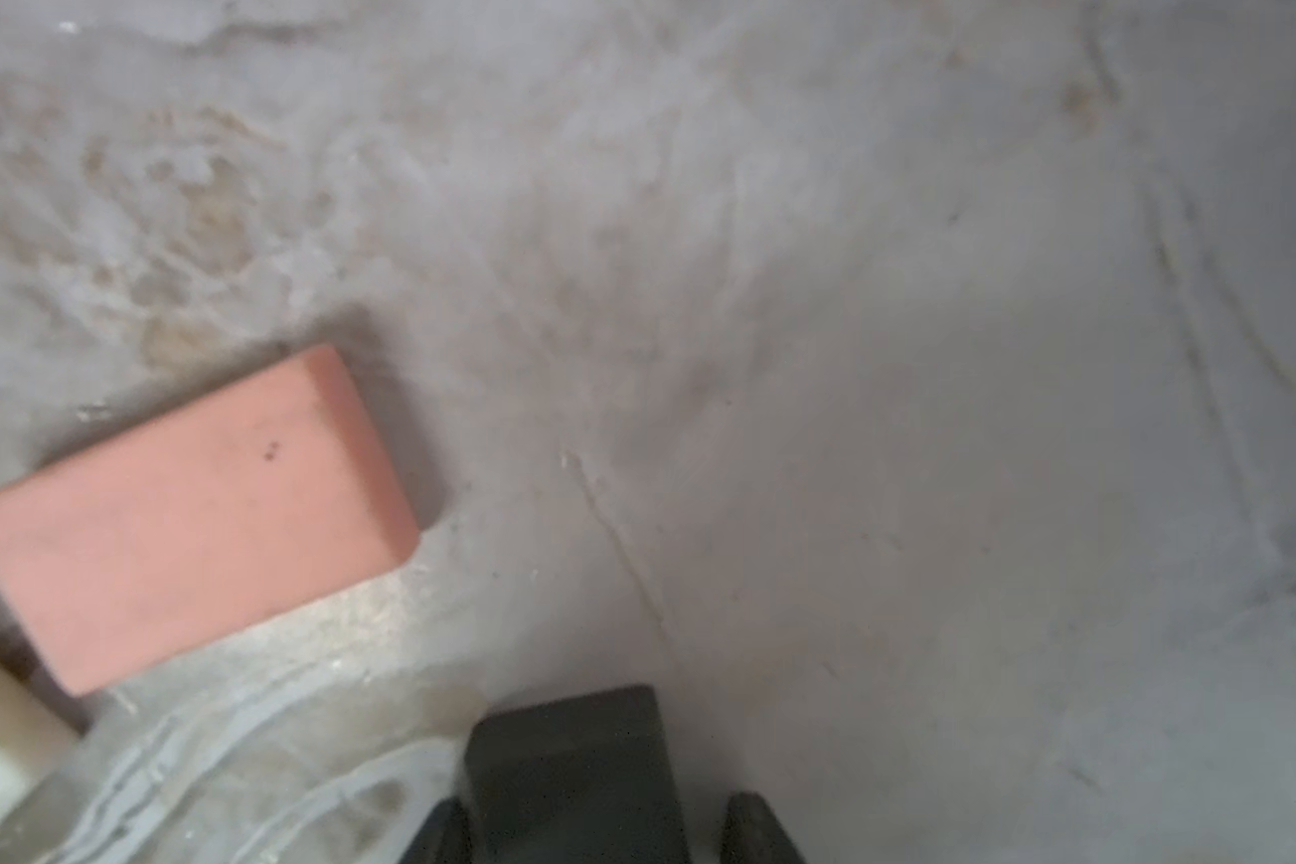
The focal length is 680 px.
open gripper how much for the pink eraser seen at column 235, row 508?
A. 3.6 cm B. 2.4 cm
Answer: B. 2.4 cm
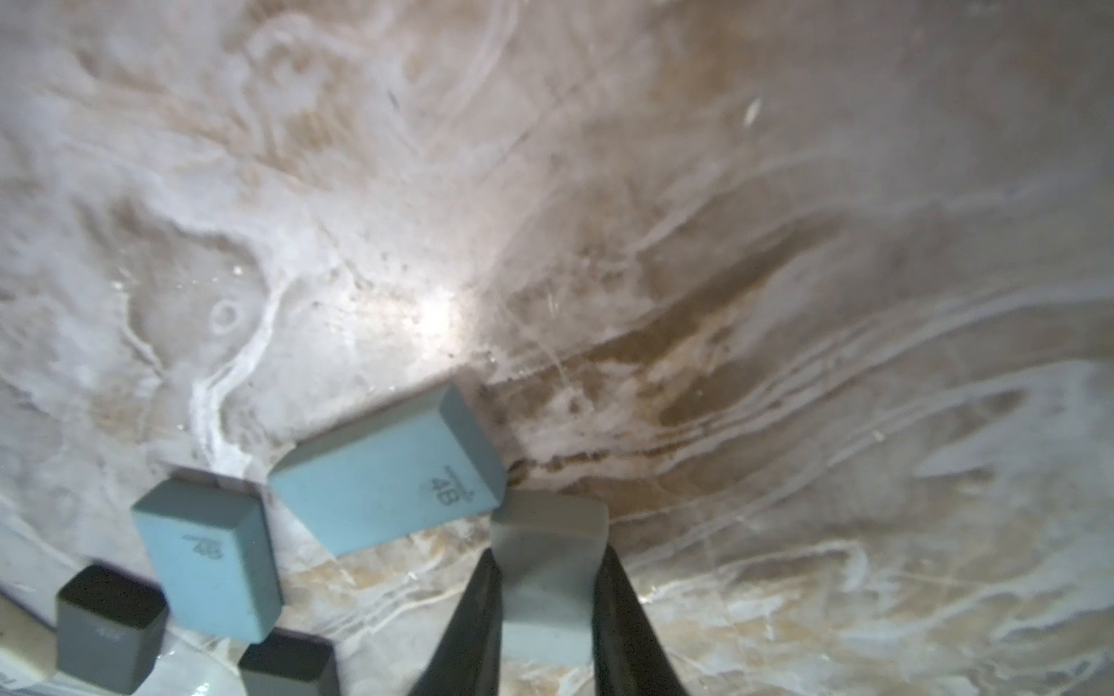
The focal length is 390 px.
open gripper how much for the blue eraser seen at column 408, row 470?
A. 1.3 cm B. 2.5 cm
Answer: B. 2.5 cm
